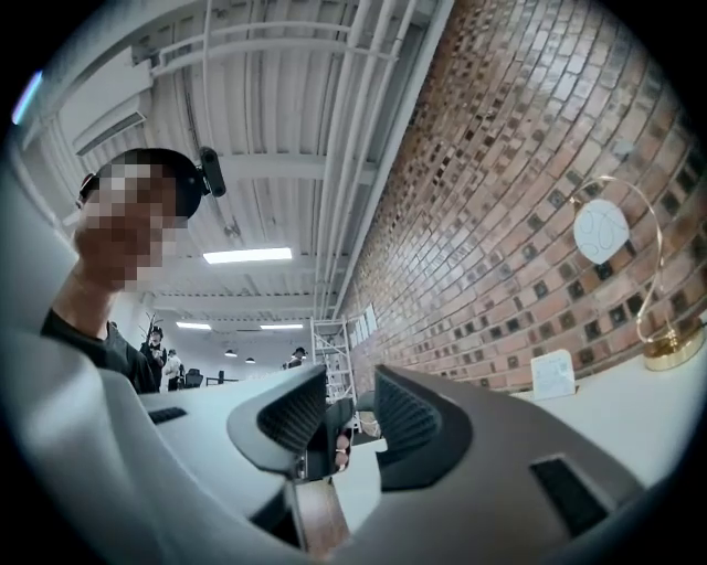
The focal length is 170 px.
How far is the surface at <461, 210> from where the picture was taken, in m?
about 0.64 m

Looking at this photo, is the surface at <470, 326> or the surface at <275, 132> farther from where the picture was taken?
the surface at <275, 132>

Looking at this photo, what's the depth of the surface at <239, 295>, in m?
about 3.50 m

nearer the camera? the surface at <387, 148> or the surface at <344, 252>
the surface at <387, 148>

